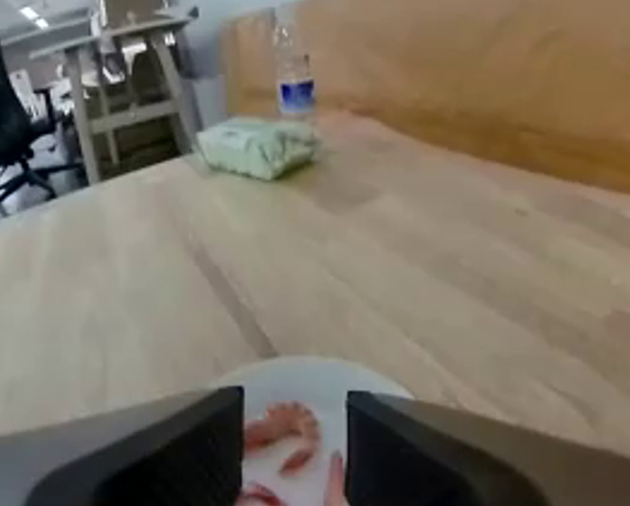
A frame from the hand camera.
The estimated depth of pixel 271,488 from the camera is 17.4 centimeters.
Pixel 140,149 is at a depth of 254.6 centimeters.
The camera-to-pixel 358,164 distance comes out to 53.0 centimeters.
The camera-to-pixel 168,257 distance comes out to 37.5 centimeters.
